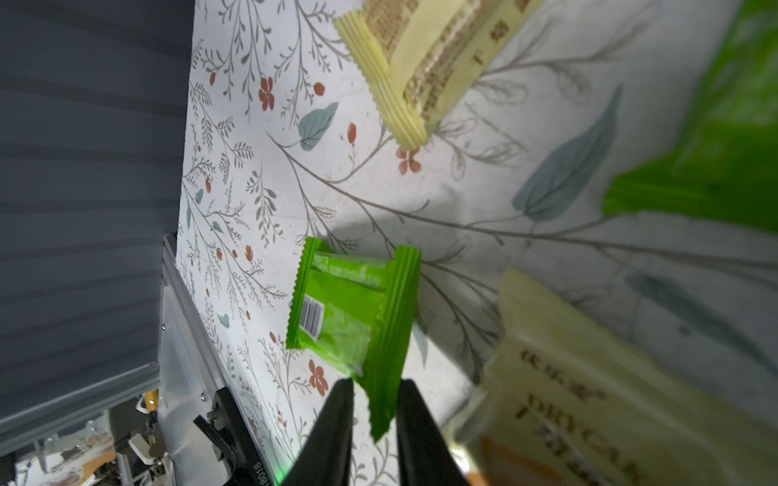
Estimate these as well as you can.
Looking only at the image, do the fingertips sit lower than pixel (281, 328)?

yep

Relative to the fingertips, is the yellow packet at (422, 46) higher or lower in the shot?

higher

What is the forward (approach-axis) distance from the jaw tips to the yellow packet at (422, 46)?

approx. 3.2 centimetres

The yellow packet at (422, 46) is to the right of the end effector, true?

yep

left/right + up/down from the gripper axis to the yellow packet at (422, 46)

right: 1.3 centimetres; up: 9.9 centimetres

